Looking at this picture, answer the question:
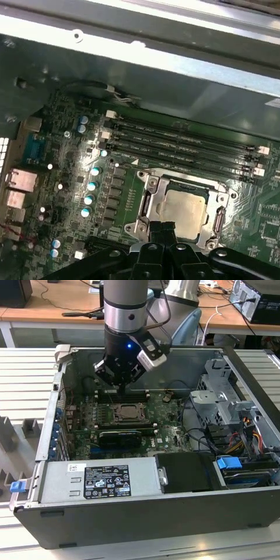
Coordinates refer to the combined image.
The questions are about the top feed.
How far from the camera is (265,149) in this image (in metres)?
0.209

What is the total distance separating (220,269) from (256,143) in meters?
0.158

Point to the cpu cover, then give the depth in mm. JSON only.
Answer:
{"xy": [163, 185], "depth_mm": 222}

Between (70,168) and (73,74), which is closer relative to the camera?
(73,74)

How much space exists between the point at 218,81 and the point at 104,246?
20.0cm

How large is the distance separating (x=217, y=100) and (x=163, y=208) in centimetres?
12.1

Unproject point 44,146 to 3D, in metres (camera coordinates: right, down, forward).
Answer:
(-0.096, 0.006, 0.236)

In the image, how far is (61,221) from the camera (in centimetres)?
23.2

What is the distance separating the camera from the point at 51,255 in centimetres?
22.3

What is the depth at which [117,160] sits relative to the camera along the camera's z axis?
0.232 m

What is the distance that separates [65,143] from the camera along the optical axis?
0.773 feet

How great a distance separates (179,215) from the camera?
22.0 centimetres

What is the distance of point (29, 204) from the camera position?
0.221 m

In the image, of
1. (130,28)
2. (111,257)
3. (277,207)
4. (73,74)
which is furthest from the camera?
(277,207)

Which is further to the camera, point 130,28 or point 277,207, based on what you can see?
point 277,207

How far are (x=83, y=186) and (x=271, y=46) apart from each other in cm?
20.1

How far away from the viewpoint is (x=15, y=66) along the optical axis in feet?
0.457

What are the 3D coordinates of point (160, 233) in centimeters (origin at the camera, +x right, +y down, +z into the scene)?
(1.3, 5.6, 13.8)
